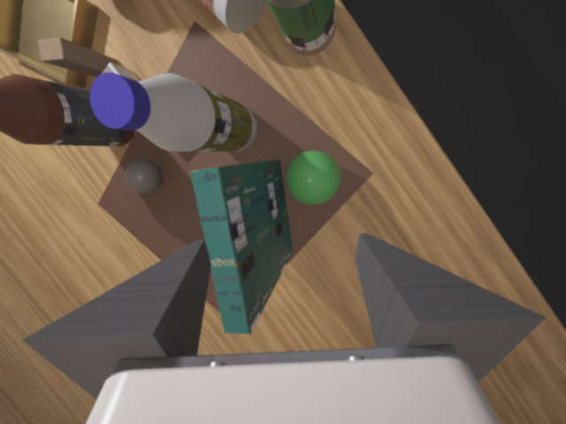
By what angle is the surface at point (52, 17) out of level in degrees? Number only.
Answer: 0
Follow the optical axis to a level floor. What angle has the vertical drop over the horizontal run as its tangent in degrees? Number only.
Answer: 71
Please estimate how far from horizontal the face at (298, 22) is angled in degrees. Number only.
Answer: 90
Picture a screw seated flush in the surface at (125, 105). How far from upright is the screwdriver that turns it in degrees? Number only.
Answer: 0
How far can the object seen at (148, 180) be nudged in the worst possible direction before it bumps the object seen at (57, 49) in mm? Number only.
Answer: 107
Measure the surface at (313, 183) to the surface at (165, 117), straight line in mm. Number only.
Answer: 136
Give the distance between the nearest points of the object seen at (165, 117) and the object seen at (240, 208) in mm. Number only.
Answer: 26
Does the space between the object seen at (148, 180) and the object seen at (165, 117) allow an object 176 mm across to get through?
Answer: no
